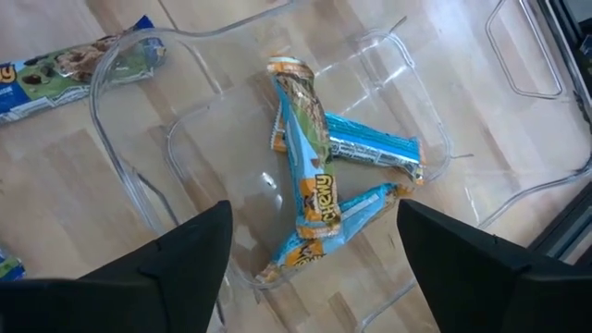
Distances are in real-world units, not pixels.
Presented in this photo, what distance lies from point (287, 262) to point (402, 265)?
0.118 m

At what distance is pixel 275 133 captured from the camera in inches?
9.04

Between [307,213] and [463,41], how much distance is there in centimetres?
24.8

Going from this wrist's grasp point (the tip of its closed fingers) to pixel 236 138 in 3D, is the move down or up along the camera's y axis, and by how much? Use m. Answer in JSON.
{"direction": "up", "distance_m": 0.038}

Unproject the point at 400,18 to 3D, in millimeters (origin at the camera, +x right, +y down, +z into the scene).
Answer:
(100, -138, 282)

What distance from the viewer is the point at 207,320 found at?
0.276 ft

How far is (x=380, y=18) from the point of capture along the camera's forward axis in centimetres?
27.5

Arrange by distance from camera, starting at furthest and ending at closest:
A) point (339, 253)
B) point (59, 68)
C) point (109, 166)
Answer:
point (339, 253), point (109, 166), point (59, 68)

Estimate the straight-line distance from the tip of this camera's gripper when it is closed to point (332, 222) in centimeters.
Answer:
10.0

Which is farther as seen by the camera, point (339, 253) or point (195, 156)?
point (339, 253)

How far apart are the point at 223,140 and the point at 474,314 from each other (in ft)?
0.624

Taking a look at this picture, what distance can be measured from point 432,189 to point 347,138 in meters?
0.108

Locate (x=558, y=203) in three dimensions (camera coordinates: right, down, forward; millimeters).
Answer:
(285, 42, 321)

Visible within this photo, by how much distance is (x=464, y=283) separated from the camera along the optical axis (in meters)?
0.072

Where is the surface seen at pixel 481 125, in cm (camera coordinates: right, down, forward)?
(18.8, -3.9, 30.0)

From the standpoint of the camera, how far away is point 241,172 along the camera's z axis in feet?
0.745

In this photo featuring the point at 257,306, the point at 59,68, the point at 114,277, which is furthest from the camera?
the point at 257,306

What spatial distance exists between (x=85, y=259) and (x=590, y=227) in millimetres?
465

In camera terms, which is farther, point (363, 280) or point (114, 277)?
point (363, 280)

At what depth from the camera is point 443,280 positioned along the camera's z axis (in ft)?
0.263

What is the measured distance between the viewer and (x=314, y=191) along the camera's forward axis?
203 millimetres

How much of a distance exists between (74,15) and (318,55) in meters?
0.178

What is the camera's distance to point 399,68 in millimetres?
277

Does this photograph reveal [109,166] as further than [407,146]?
No

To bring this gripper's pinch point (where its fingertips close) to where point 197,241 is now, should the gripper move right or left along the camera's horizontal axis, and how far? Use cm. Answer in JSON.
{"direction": "left", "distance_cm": 3.5}

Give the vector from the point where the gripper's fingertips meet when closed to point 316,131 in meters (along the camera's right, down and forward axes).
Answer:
(0.005, -0.041, 0.101)

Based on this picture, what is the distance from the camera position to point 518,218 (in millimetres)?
303
